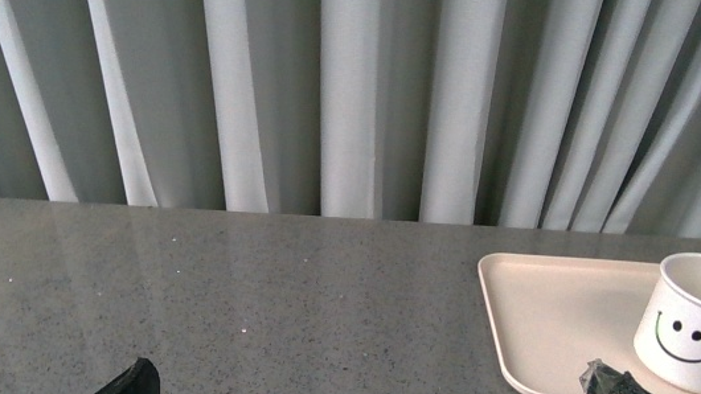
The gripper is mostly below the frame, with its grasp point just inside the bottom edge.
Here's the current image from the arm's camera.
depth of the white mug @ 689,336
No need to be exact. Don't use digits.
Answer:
four hundred millimetres
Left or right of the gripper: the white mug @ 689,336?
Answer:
right
